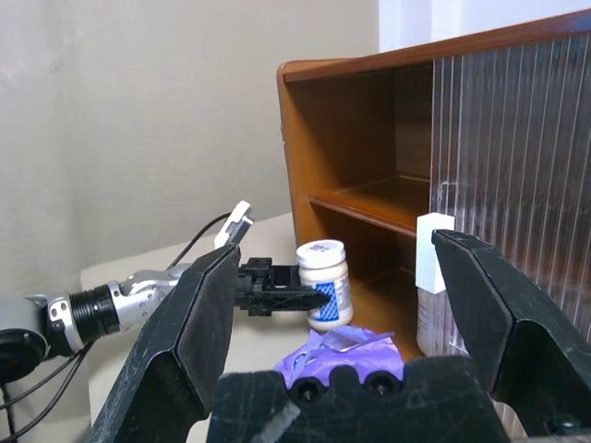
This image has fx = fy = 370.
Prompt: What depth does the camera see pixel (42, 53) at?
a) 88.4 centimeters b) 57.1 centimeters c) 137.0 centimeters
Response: b) 57.1 centimeters

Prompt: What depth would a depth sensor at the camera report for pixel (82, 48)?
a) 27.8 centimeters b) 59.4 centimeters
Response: b) 59.4 centimeters

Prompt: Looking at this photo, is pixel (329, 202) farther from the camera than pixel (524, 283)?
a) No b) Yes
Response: b) Yes

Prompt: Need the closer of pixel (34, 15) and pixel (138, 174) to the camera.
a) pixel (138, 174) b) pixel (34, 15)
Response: b) pixel (34, 15)

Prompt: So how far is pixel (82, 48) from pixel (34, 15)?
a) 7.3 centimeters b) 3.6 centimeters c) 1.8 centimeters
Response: a) 7.3 centimeters

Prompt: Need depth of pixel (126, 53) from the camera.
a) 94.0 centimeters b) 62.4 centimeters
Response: b) 62.4 centimeters

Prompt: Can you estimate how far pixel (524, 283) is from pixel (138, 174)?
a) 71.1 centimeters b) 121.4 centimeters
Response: a) 71.1 centimeters

